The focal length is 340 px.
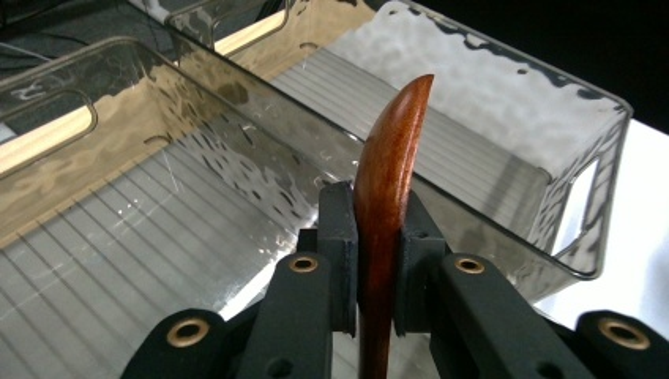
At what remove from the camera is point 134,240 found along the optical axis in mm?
197

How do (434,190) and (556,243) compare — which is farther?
(556,243)

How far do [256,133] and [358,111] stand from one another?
0.141 metres

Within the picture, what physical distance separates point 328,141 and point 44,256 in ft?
0.548

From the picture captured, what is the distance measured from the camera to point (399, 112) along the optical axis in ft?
0.273

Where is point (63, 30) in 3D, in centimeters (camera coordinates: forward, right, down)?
(125.8, -100.3, -58.8)

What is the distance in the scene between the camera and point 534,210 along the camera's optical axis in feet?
0.837

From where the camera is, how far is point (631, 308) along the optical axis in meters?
0.219

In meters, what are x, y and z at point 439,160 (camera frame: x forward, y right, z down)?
(0.270, 0.083, -0.023)

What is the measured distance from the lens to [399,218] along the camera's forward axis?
8.1 cm

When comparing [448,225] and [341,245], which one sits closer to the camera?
[341,245]

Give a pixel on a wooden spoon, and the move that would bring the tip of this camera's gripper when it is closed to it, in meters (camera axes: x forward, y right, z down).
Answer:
[390, 182], offset (-0.033, 0.004, -0.009)

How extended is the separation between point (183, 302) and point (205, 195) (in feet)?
0.226

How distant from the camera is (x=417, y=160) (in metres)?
0.267

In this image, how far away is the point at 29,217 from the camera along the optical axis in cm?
19.0

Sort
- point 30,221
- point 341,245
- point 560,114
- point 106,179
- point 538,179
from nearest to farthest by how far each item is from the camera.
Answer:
point 341,245 → point 30,221 → point 106,179 → point 560,114 → point 538,179

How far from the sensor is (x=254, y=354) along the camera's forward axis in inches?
1.92

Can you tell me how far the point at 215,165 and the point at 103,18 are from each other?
1547mm
